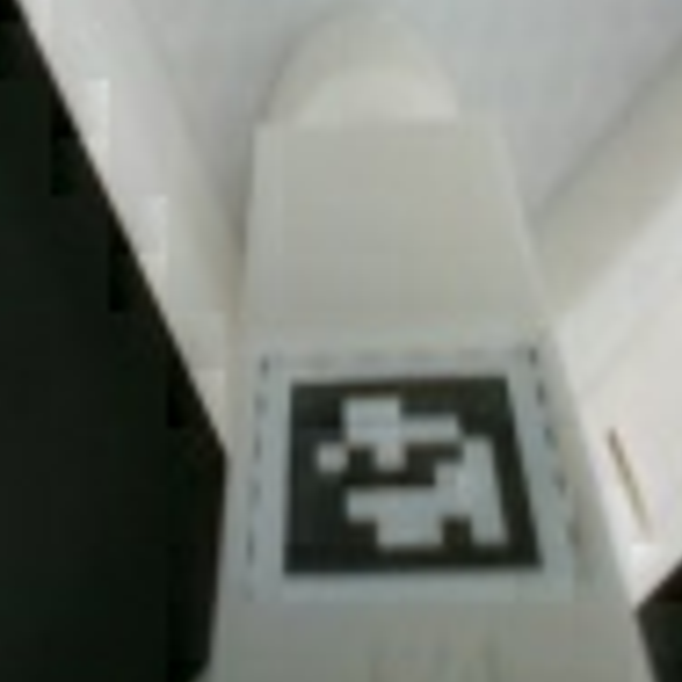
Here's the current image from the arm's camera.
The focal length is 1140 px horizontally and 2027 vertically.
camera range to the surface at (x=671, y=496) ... 167mm.
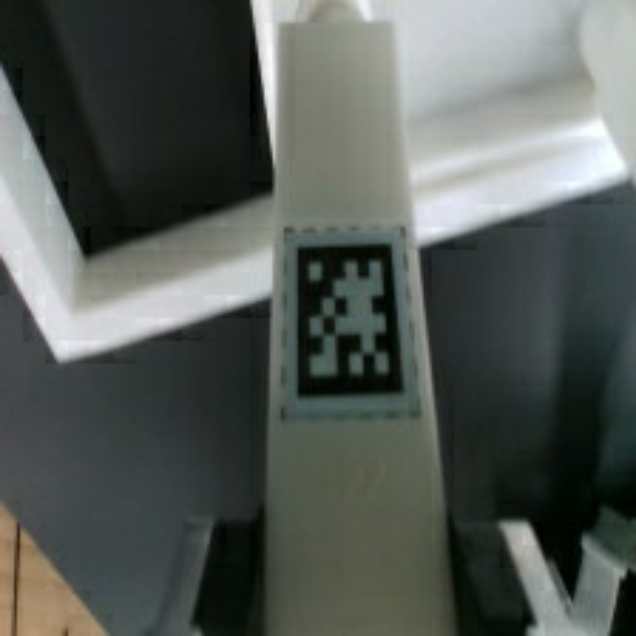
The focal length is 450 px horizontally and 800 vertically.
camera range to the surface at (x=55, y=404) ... 348mm.
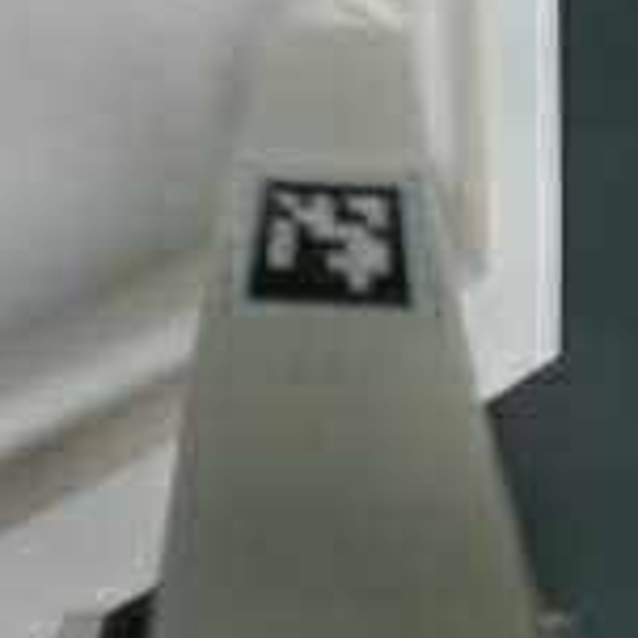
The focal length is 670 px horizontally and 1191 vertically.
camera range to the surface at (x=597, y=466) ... 242mm.
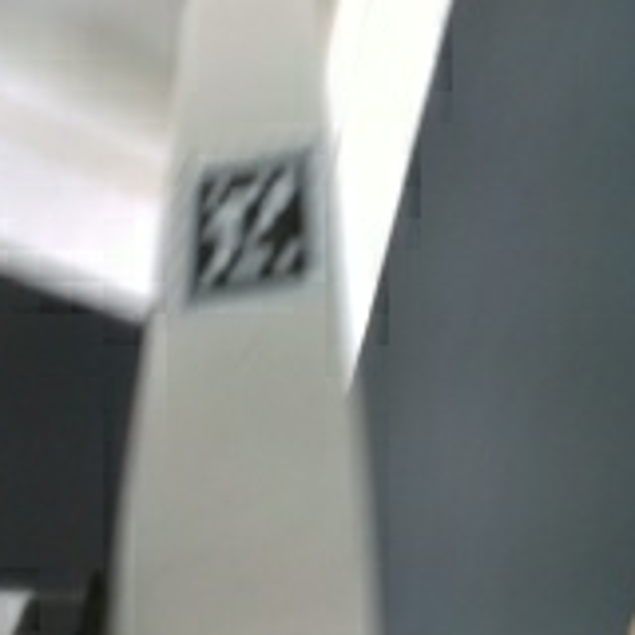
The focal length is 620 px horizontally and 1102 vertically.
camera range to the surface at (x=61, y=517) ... 236mm.
